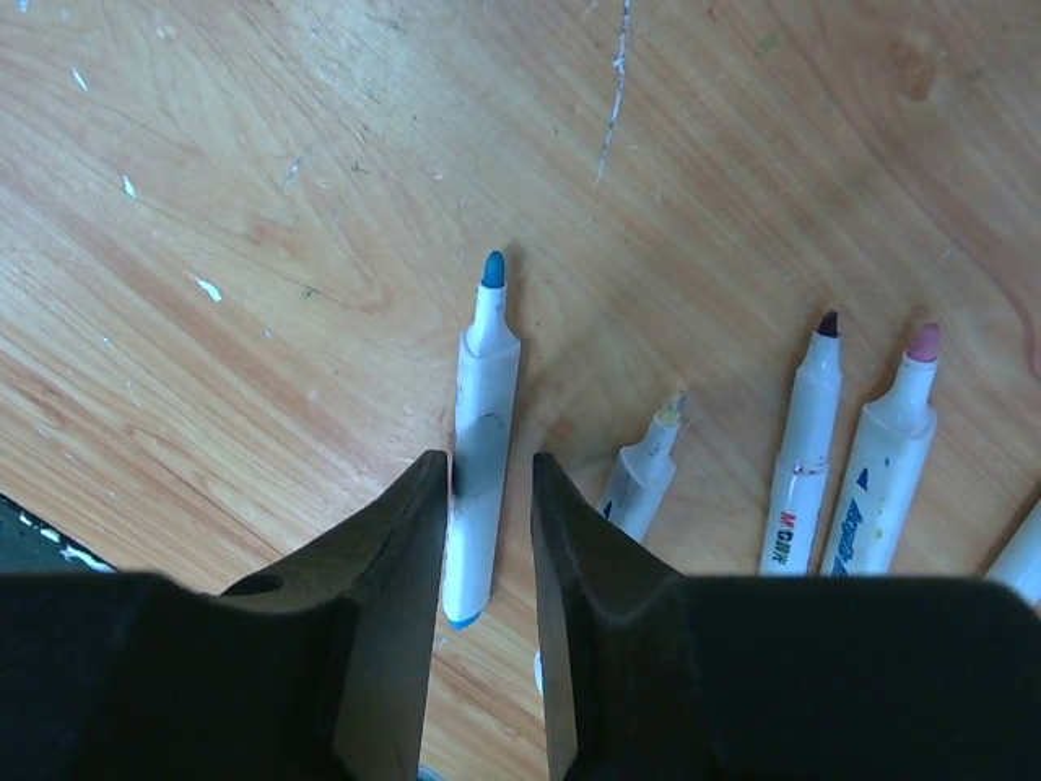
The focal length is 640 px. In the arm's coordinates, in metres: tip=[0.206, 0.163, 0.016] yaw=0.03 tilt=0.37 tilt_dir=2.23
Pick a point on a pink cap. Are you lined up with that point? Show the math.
Pink cap: at (923, 350)
Spot straight below the gripper: (488, 469)
Gap right in the image ≈ 0.079 m
Gap up in the image ≈ 0.044 m
Image right, in the arm's axes = (cos(yaw), sin(yaw)) = (cos(0.03), sin(0.03)) = (1.000, 0.030)
Image up, in the arm's axes = (-sin(yaw), cos(yaw)) = (-0.030, 1.000)
Move = gap right · image right + gap up · image up = 0.079 · (1.000, 0.030) + 0.044 · (-0.030, 1.000) = (0.078, 0.046) m
Goal = tip + move = (0.206, 0.163) + (0.078, 0.046) = (0.284, 0.209) m
Distance to move = √(0.078² + 0.046²) = 0.091 m
Lined up (within 0.02 m)? 0.091 ≥ 0.02, so no
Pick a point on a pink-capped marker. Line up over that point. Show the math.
Pink-capped marker: at (898, 423)
Spot straight below the gripper: (488, 469)
Gap right in the image ≈ 0.079 m
Gap up in the image ≈ 0.030 m
Image right, in the arm's axes = (cos(yaw), sin(yaw)) = (cos(0.03), sin(0.03)) = (1.000, 0.030)
Image up, in the arm's axes = (-sin(yaw), cos(yaw)) = (-0.030, 1.000)
Move = gap right · image right + gap up · image up = 0.079 · (1.000, 0.030) + 0.030 · (-0.030, 1.000) = (0.078, 0.032) m
Goal = tip + move = (0.206, 0.163) + (0.078, 0.032) = (0.284, 0.195) m
Distance to move = √(0.078² + 0.032²) = 0.084 m
Lined up already (within 0.02 m)? 0.084 ≥ 0.02, so no
